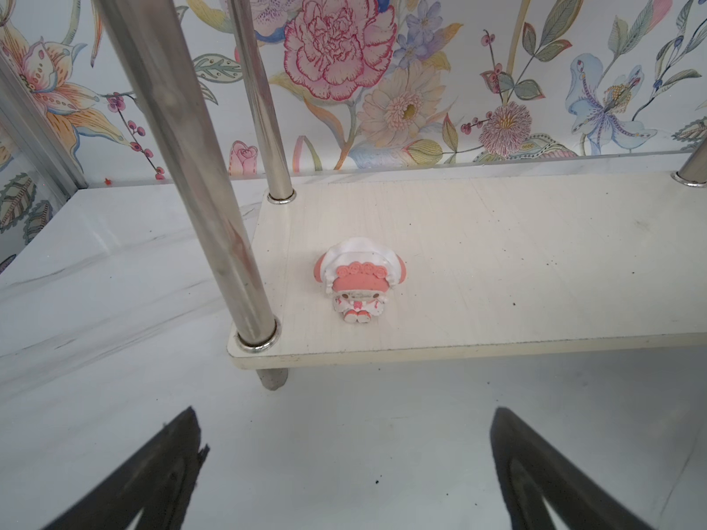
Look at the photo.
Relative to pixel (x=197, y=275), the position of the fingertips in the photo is lower.
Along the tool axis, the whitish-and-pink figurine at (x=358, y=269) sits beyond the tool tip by 3.8 in.
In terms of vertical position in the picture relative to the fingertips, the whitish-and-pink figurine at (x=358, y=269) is further up.
